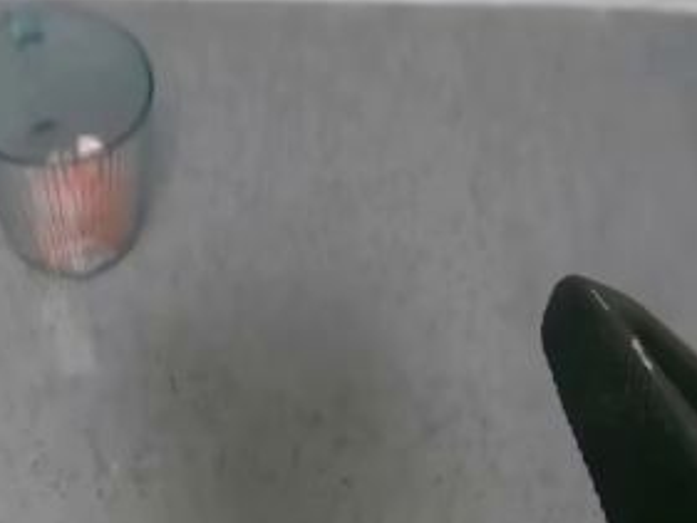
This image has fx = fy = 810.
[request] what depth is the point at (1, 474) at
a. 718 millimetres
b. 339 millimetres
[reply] b
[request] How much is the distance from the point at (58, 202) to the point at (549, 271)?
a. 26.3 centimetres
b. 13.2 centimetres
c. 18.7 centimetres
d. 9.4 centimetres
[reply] a
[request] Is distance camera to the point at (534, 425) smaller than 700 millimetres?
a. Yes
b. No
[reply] a
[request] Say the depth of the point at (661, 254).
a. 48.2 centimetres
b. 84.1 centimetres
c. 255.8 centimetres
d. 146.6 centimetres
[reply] a
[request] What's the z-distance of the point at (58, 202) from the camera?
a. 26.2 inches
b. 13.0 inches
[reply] b
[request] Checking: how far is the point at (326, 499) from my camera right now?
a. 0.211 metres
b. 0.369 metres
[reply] b
